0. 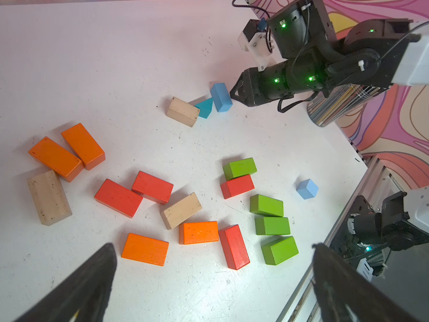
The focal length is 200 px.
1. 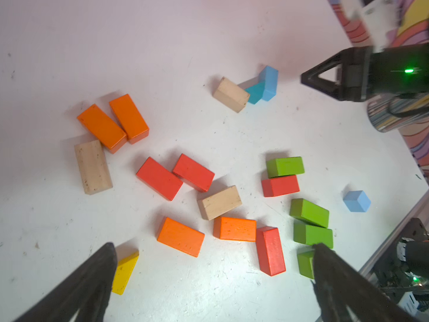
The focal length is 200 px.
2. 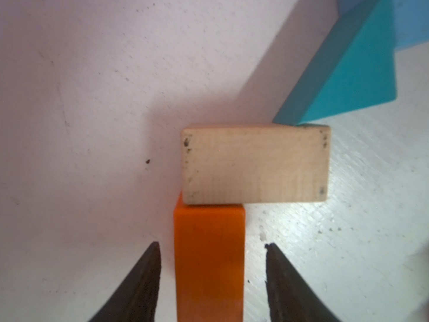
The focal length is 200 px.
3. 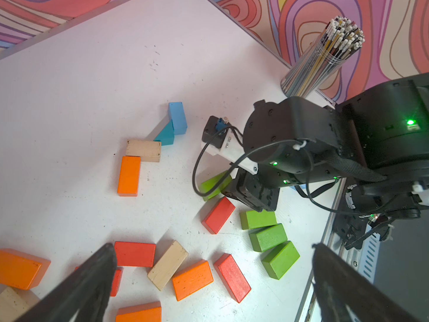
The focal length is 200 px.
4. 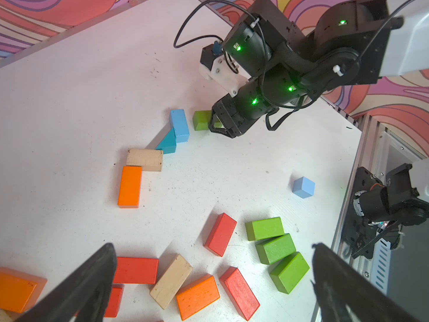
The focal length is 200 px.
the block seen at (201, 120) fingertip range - 32.6 cm
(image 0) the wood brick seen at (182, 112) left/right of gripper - Left
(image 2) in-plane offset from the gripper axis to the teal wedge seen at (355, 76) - 5.4 cm to the right / 7.5 cm up
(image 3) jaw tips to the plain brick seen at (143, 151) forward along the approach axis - 24.5 cm
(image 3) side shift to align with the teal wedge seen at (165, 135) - 8.7 cm to the left
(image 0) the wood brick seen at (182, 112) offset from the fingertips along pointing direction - 30.9 cm
